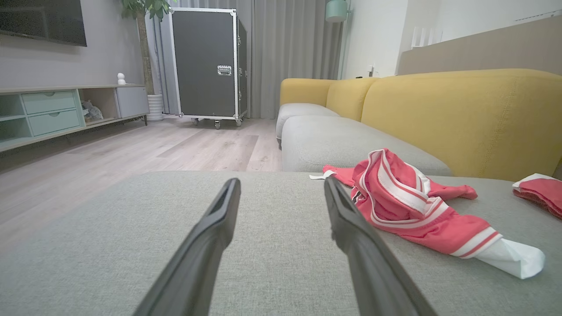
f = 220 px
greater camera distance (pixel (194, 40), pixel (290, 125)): Pixel (194, 40)
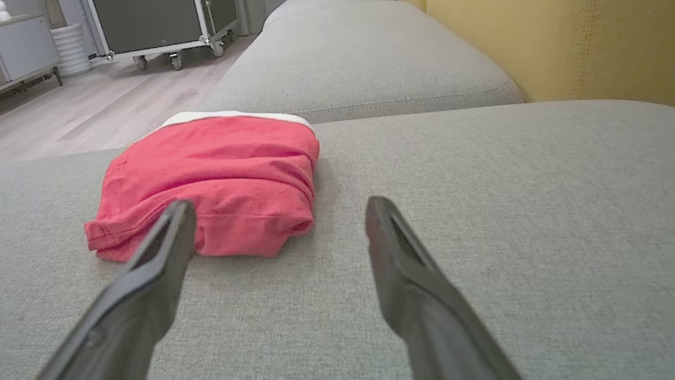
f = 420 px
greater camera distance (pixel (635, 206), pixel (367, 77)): Pixel (367, 77)
